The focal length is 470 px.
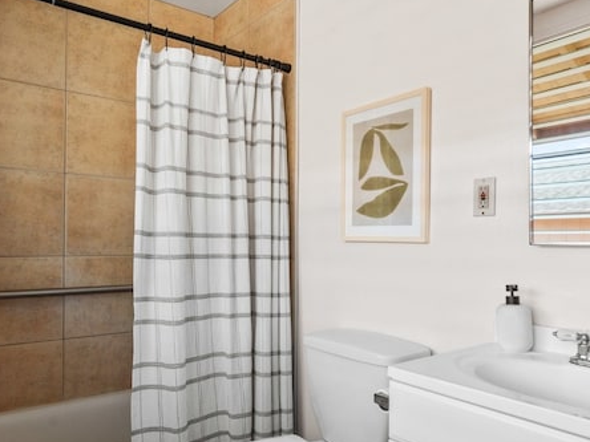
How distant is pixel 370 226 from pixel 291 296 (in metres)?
0.57

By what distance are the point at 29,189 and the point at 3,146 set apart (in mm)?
206

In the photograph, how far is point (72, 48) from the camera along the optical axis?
230 cm

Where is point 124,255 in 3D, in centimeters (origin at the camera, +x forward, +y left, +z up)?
(239, 86, -18)

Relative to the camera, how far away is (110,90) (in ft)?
7.86

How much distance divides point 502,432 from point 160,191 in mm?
1374

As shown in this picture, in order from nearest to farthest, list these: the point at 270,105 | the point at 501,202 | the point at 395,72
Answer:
the point at 501,202
the point at 395,72
the point at 270,105

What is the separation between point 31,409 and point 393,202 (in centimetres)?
180

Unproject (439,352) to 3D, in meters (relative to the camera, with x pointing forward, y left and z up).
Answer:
(1.46, -0.46, -0.42)

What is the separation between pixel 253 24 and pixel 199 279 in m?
1.38

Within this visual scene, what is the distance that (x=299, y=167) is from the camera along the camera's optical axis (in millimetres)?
2112

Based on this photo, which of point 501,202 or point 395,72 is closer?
point 501,202

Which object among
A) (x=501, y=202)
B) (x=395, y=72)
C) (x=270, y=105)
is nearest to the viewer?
(x=501, y=202)

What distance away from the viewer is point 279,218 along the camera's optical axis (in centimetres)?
207

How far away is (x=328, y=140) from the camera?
6.45ft

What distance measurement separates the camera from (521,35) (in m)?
1.32

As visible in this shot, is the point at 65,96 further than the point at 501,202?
Yes

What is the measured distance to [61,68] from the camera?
2.26 meters

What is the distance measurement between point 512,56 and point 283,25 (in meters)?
1.22

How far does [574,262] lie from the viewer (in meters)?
1.18

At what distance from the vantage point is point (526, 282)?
1.27m

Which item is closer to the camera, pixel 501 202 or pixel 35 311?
pixel 501 202

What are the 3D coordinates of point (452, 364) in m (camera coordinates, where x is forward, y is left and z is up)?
(1.08, -0.37, -0.34)
